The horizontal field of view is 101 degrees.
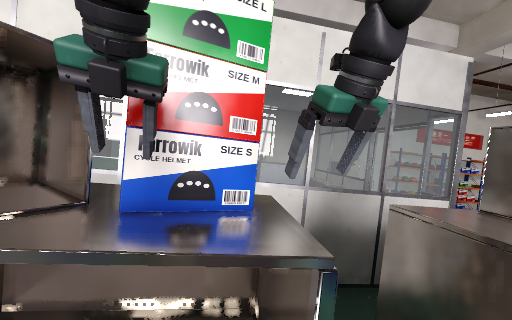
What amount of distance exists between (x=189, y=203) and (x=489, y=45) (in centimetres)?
544.1

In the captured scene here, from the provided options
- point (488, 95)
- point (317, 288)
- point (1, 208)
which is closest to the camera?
point (317, 288)

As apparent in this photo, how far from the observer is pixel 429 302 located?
67.2 centimetres

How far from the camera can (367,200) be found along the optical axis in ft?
7.842

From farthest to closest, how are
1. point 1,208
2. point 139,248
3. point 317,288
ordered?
point 1,208 > point 317,288 > point 139,248

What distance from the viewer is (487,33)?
339.1cm

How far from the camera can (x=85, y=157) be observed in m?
0.460

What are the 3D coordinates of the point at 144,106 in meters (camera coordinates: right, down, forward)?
(-0.154, -0.074, 0.291)

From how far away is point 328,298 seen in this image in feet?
1.100

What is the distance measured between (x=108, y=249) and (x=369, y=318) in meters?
2.487

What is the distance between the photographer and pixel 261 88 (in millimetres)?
534

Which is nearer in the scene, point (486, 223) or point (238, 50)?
point (238, 50)

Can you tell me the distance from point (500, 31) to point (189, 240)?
5249 mm

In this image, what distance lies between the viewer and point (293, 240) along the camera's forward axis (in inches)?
15.23

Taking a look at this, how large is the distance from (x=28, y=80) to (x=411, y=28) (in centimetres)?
500.4

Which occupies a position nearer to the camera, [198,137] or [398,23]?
[398,23]

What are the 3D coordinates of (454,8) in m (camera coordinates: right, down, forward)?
(3.246, -2.477, 3.448)

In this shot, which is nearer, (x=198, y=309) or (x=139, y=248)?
(x=139, y=248)

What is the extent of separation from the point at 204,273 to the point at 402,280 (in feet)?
2.374

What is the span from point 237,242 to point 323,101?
26.1cm

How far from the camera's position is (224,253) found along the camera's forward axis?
0.312 m

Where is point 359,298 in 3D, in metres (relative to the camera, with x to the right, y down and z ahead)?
(1.096, 1.467, 2.233)

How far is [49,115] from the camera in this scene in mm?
565
